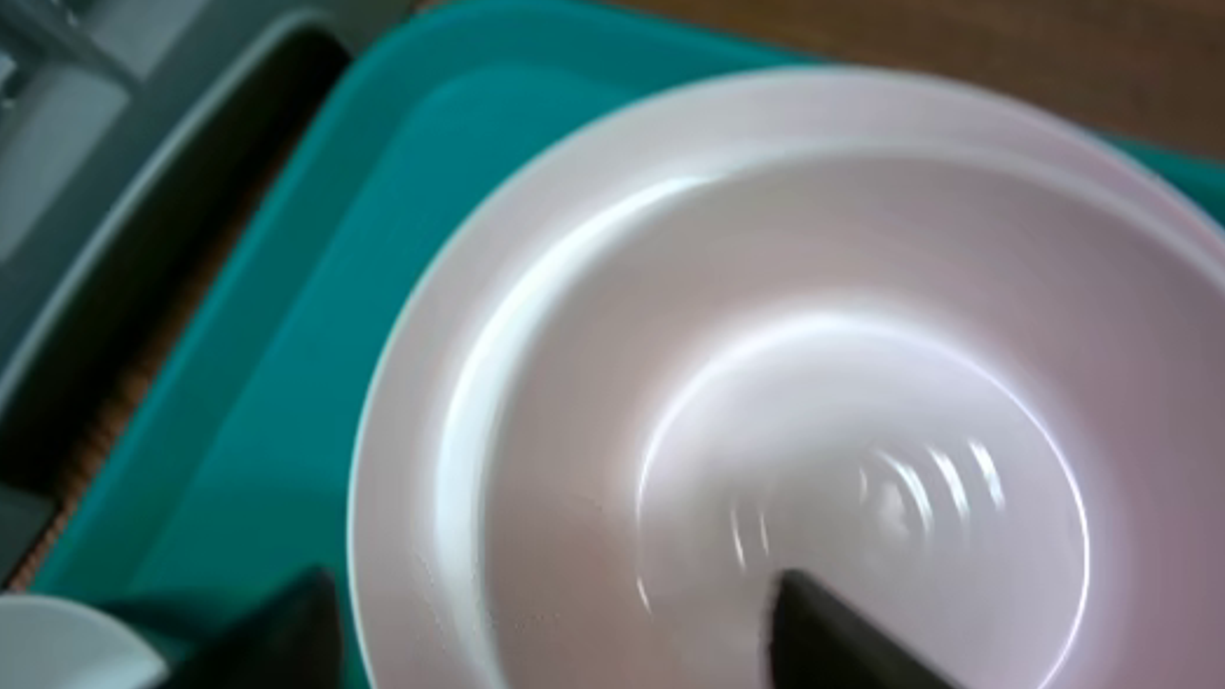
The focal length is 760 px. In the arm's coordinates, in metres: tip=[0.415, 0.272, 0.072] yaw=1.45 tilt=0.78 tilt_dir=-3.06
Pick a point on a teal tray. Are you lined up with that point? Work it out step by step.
Teal tray: pixel (214, 509)
Going straight down, the gripper lands at: (621, 600)
Offset right in the picture ≈ -0.107 m
Offset up in the picture ≈ 0.020 m
Picture right, in the arm's axes = (cos(yaw), sin(yaw)) = (cos(1.45), sin(1.45)) = (0.121, 0.993)
Picture up, in the arm's axes = (-sin(yaw), cos(yaw)) = (-0.993, 0.121)
Move = offset right × picture right + offset up × picture up = -0.107 × (0.121, 0.993) + 0.020 × (-0.993, 0.121) = (-0.033, -0.104) m
Target = tip + move = (0.415, 0.272) + (-0.033, -0.104) = (0.382, 0.168) m
Length of the move = √((-0.033)² + (-0.104)²) = 0.109 m
Lined up (within 0.02 m)? 0.109 ≥ 0.02, so no
